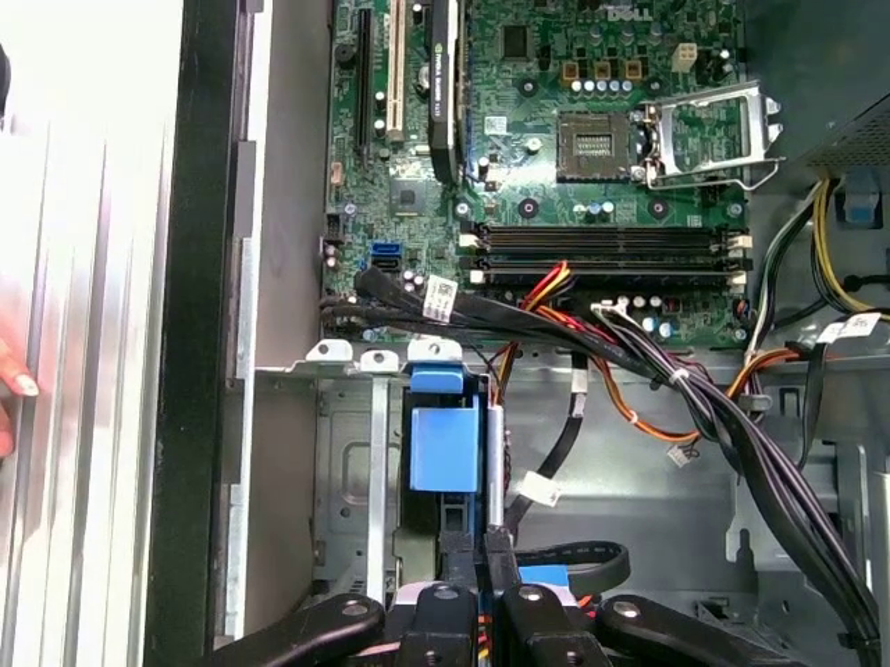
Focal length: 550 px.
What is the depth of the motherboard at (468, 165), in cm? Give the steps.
Real size ≈ 23.0 cm
Edge pixels: (328, 161), (726, 173)
Size in pixels = √((726 - 328)² + (173 - 161)²) = 398 px
Depth = focal length × real size / size in pixels = 550 × 23.0 / 398 = 31.8 cm
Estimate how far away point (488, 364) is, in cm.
26.5
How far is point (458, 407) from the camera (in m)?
0.179
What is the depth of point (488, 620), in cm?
12.0
